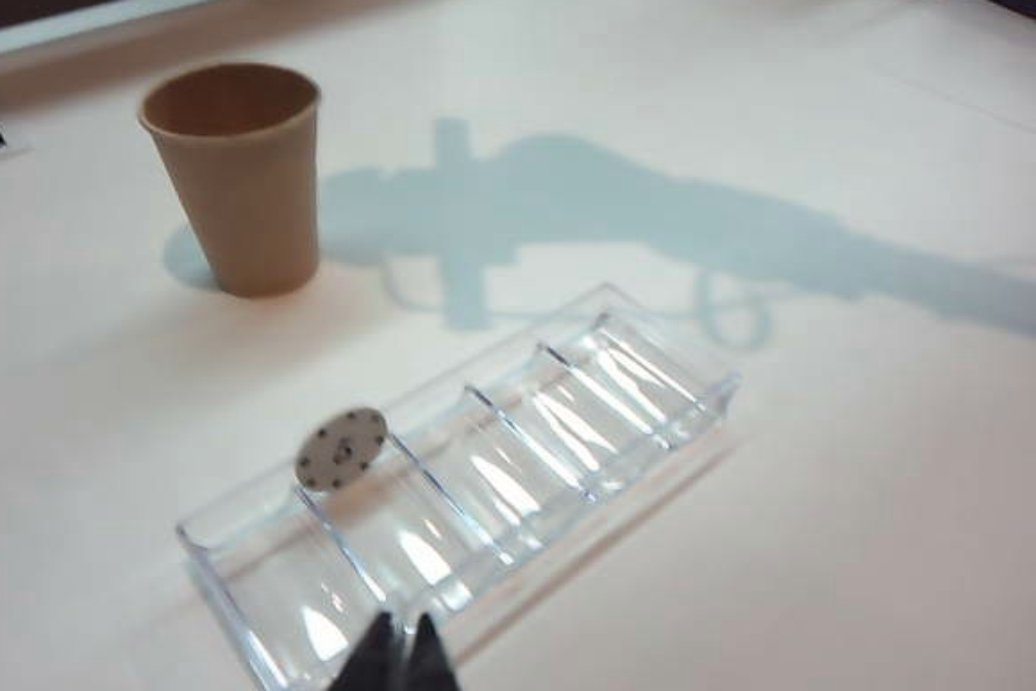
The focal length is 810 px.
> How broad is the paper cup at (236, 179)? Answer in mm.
61
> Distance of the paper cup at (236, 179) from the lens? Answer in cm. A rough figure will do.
34
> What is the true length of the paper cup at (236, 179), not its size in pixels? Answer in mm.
107
